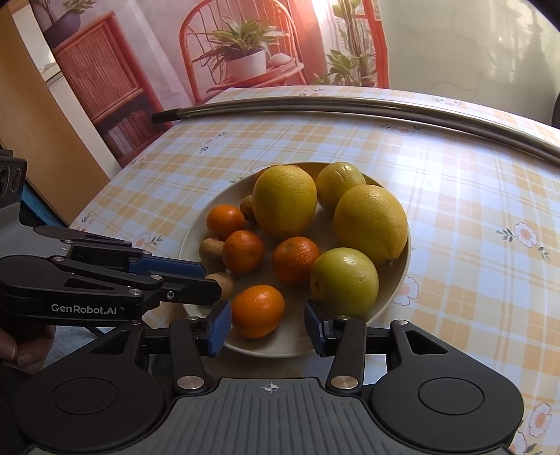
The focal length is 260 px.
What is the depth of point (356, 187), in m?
0.180
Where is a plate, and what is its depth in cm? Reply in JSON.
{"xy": [288, 340], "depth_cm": 16.8}
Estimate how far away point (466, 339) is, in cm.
13.6
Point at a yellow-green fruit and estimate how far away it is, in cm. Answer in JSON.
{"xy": [370, 223], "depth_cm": 16.3}
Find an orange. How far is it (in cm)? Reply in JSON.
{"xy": [257, 310], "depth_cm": 16.0}
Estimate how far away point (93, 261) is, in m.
0.162
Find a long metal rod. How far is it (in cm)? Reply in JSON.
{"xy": [432, 116], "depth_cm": 28.1}
